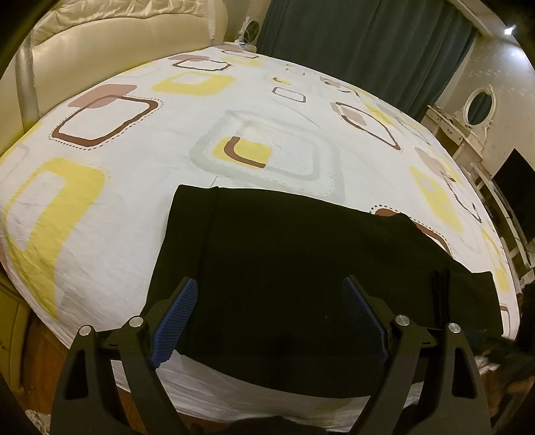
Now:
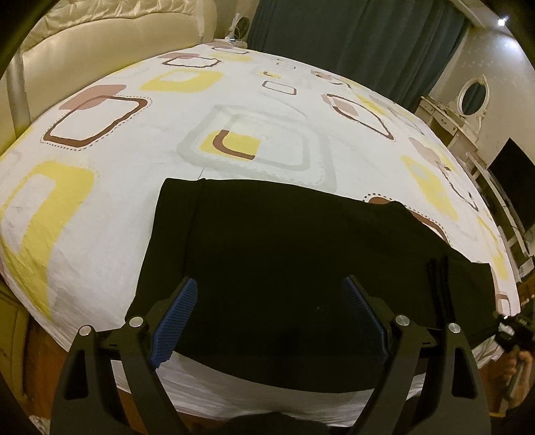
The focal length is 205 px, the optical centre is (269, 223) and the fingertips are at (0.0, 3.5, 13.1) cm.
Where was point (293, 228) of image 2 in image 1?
[304, 238]
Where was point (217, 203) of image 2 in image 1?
[230, 212]
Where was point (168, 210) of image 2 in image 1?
[181, 217]
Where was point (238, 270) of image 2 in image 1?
[251, 278]
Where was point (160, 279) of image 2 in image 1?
[174, 285]
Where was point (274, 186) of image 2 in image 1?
[285, 196]
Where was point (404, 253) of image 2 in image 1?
[408, 264]
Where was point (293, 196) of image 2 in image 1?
[303, 206]
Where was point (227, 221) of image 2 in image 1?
[241, 230]
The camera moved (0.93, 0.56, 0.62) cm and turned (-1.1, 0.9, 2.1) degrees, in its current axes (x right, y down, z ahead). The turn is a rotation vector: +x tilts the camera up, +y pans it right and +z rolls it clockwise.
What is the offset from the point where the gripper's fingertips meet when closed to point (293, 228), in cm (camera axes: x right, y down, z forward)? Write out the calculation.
Same point in image 1: (304, 238)
Lens distortion: small
Without the rotation = (304, 238) rotated by (1.1, -0.9, -2.1) degrees = (301, 233)
Parallax in x = 301 - 293 = 8 px, too small to triangulate
Depth by eye ≈ 19.9 cm
Right of the camera = (x - centre x) · depth / focal length = (293 - 269) · 19.9 / 205 = 2.3 cm
Down from the camera = (y - centre y) · depth / focal length = (228 - 223) · 19.9 / 205 = 0.5 cm
From the fingertips = (right, down, depth) - fingertips = (2.3, 0.5, 19.9) - (0.0, 3.5, 13.1) = (2.3, -3.0, 6.8) cm
Between the fingers? no
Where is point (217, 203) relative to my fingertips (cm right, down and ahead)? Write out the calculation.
Same point in image 1: (230, 212)
Lens distortion: too large to triangulate
Depth by eye ≈ 19.6 cm
Right of the camera ≈ -5.2 cm
Down from the camera ≈ -1.9 cm
From the fingertips = (right, down, depth) - fingertips = (-5.2, -1.9, 19.6) - (0.0, 3.5, 13.1) = (-5.2, -5.4, 6.5) cm
Between the fingers? no
